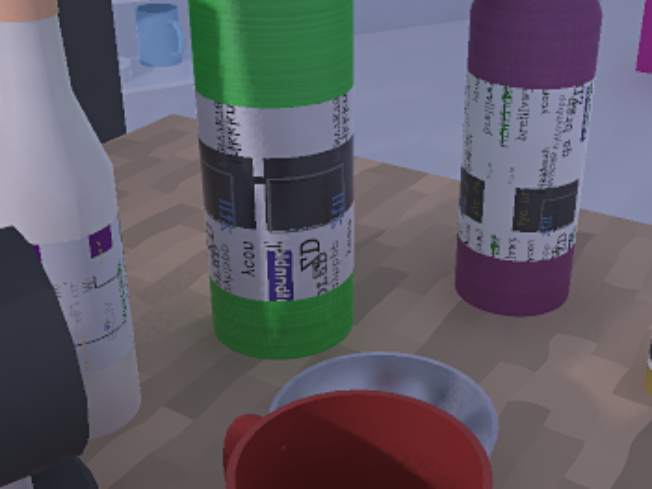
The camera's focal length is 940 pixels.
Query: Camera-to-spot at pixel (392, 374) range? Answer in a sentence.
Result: The spot at pixel (392, 374) appears at a camera distance of 50.1 centimeters.
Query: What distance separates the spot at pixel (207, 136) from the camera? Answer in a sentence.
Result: Along the camera's viewing axis, the spot at pixel (207, 136) is 51.3 centimeters out.
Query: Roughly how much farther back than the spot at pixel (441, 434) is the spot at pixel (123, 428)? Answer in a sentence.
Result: The camera's distance to the spot at pixel (123, 428) is greater than its distance to the spot at pixel (441, 434) by 15.6 centimeters.
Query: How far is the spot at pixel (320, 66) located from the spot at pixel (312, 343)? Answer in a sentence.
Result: The actual distance between the spot at pixel (320, 66) and the spot at pixel (312, 343) is close to 16.6 centimeters.
